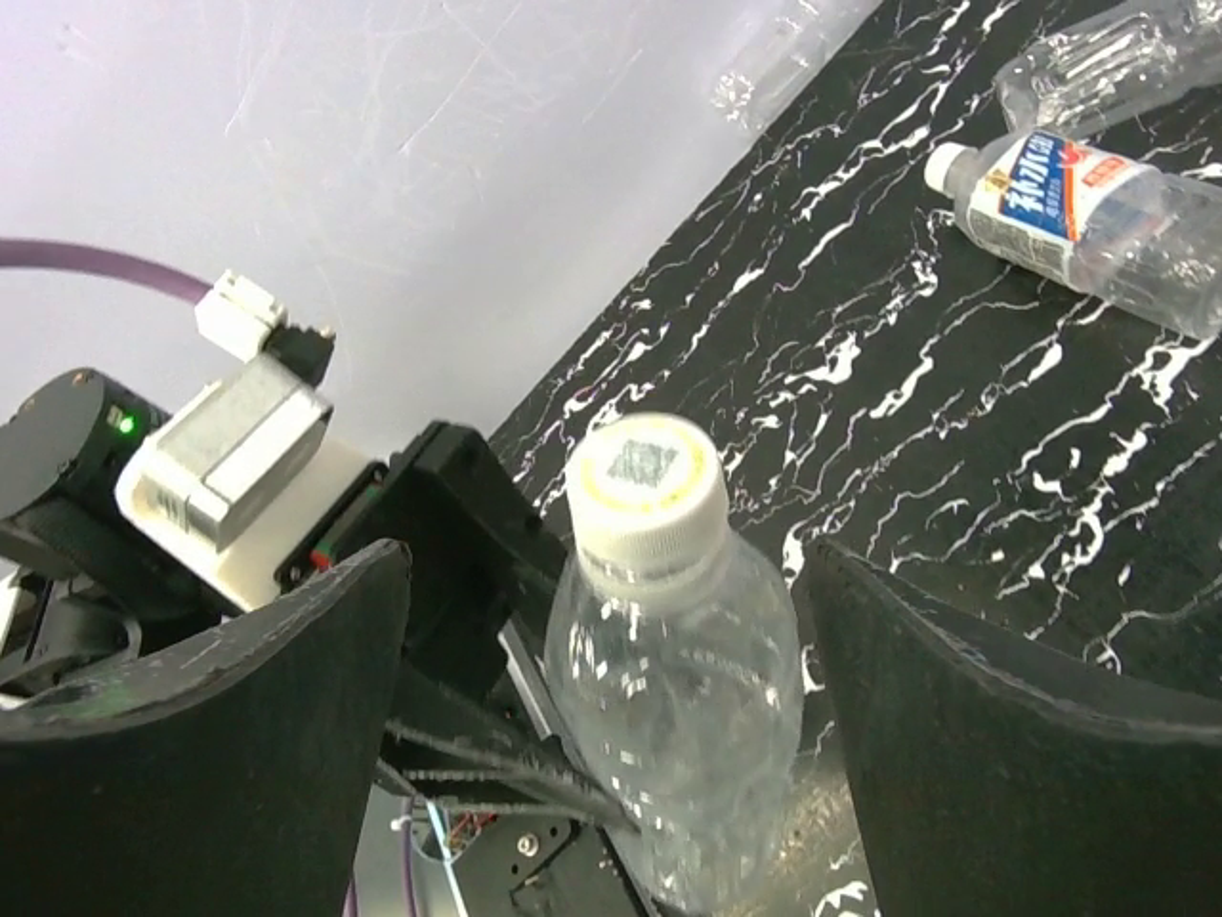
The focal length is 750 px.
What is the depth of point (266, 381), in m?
0.184
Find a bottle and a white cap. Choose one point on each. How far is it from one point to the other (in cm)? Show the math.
Bottle: pixel (673, 658), depth ≈ 15.9 cm
White cap: pixel (642, 478), depth ≈ 13.6 cm
Difference in the image plane ≈ 3.9 cm
Depth difference = 15.9 − 13.6 = 2.3 cm
Straight-line distance = √(difference in the image plane² + depth difference²) = √(3.9² + 2.3²) = 4.5 cm
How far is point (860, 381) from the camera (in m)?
0.506
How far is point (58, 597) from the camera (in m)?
0.285
